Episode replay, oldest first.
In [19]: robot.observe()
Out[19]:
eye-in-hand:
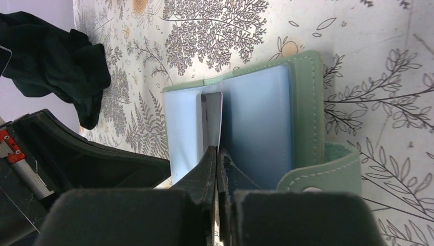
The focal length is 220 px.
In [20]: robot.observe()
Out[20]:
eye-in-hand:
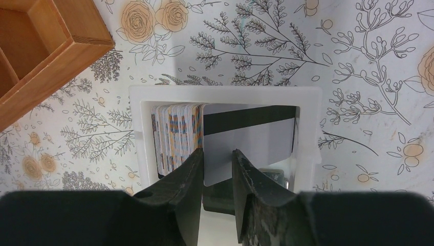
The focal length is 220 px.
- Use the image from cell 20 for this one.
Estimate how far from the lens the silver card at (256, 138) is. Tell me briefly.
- Depth: 14.8 cm.
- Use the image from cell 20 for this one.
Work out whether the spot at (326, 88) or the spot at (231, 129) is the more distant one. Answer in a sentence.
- That's the spot at (326, 88).
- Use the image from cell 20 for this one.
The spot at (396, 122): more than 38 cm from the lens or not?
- nope
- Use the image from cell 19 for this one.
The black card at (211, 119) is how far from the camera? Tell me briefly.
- 16.6 cm or so.
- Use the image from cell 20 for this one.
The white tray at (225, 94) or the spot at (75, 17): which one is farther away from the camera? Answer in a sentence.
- It's the spot at (75, 17).
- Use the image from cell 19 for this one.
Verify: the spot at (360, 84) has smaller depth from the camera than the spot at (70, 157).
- yep
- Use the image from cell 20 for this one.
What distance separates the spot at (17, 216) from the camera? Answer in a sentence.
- The depth is 3.1 cm.
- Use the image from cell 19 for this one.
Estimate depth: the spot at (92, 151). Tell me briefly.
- Somewhere near 16.8 cm.
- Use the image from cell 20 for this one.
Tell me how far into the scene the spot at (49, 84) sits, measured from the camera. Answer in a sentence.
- It's about 24.5 cm away.
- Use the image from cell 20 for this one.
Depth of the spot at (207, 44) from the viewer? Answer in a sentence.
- The depth is 20.2 cm.
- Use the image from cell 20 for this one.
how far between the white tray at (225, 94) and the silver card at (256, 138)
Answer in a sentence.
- My estimate is 3.8 cm.
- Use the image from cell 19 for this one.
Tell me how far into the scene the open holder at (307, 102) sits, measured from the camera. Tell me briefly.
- 11.0 cm.
